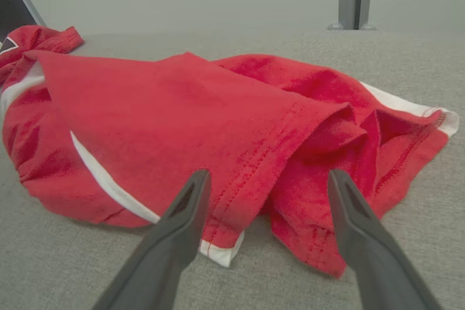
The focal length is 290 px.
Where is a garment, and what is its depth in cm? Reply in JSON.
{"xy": [118, 125], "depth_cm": 15.2}
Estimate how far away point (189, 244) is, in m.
0.082
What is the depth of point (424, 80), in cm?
24.1
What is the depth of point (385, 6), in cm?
59.6
